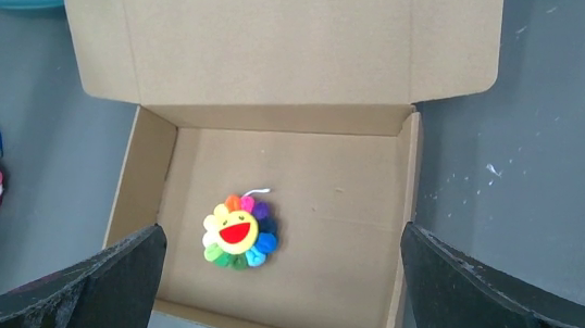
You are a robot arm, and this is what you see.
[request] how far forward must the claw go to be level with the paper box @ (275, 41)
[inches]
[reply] The paper box @ (275, 41): 8.4 inches.
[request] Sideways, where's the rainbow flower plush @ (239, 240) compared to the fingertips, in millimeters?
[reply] 43 millimeters to the left.
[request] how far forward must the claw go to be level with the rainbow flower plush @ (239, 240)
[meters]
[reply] About 0.119 meters along the axis.
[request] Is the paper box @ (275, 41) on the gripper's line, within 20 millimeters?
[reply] Nope.
